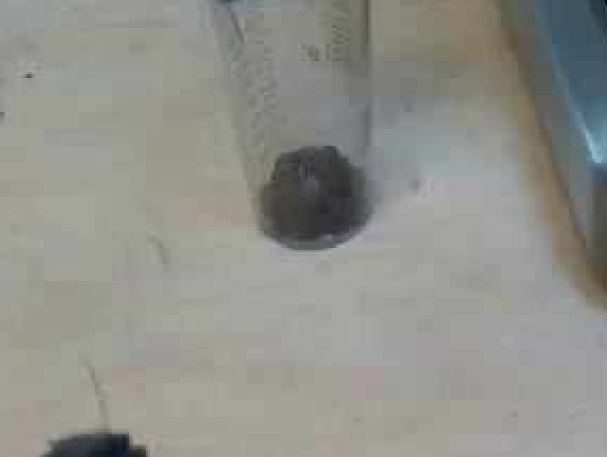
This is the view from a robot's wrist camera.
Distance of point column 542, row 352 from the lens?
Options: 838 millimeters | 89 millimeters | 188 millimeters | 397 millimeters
397 millimeters
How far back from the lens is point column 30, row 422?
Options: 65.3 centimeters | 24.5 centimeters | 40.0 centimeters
40.0 centimeters
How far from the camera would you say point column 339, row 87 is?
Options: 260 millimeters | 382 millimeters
382 millimeters
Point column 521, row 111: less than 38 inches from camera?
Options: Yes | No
Yes
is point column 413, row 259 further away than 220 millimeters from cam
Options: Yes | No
Yes
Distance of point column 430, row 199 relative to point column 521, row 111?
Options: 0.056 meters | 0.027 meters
0.056 meters
